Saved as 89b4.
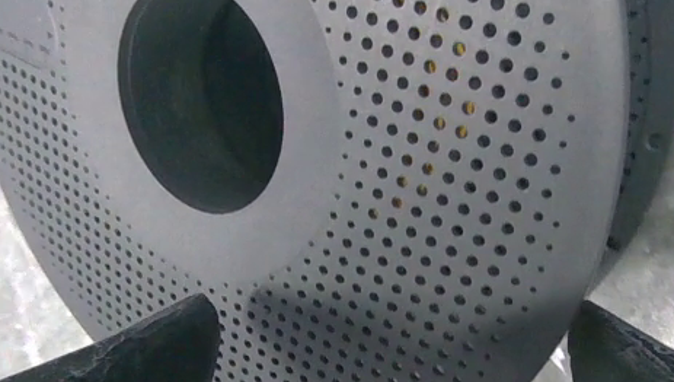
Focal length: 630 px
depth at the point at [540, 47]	0.103 m
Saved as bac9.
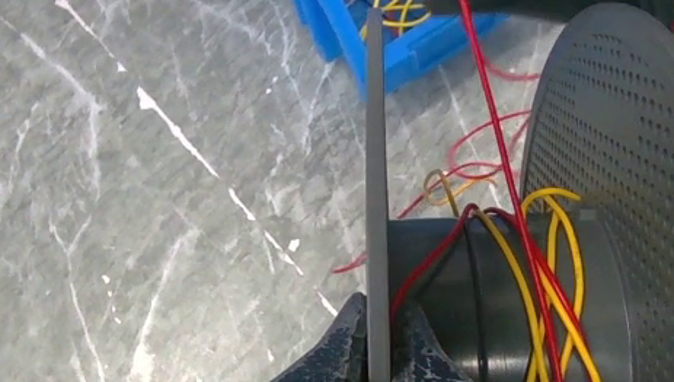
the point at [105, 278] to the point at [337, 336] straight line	0.366 m
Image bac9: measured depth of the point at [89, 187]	0.471 m
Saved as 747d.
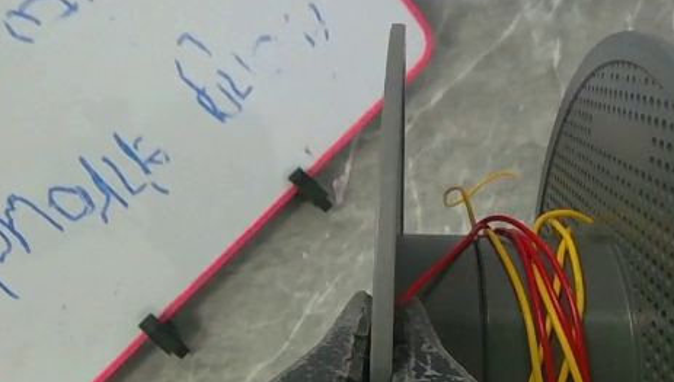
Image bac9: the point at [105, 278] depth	0.443 m
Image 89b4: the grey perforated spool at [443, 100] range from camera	0.115 m
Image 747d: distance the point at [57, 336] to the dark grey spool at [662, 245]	0.425 m
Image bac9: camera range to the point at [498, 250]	0.168 m
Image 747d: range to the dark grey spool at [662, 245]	0.135 m
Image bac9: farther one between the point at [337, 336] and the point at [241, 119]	The point at [241, 119]
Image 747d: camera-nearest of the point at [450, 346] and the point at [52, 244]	The point at [450, 346]
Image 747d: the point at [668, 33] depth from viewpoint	0.493 m
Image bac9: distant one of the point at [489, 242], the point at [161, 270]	The point at [161, 270]
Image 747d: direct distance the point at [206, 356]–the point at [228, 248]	0.083 m
